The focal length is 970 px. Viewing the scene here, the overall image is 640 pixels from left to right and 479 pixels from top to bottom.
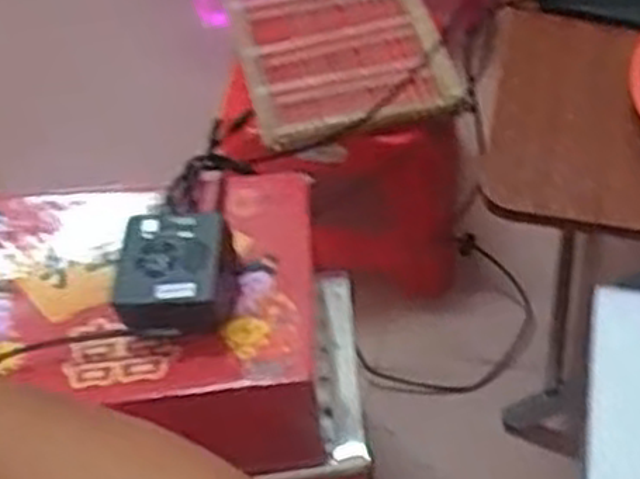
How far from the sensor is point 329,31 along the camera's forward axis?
116.9 cm

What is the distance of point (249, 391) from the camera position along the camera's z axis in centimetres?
72.1

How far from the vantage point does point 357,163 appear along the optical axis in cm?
109.9

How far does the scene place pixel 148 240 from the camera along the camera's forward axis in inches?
29.13

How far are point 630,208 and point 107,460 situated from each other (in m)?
0.460

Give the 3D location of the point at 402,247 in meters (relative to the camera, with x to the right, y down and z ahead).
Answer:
(0.101, 0.010, 1.159)

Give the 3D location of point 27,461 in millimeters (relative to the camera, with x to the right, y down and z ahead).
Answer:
(-92, 71, 339)

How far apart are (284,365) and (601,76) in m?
0.325

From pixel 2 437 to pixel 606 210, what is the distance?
1.530ft

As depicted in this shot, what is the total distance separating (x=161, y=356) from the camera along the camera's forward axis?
2.418ft

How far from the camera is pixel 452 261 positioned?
1178 mm

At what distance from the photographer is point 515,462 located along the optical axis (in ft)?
3.535

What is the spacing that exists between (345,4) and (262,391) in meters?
0.616

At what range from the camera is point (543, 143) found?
70.6 centimetres

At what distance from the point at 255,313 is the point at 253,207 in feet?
0.364

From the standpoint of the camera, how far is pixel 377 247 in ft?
3.818

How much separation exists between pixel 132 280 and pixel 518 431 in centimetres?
56.4

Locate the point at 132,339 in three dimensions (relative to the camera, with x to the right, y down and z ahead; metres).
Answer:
(-0.131, 0.072, 0.745)
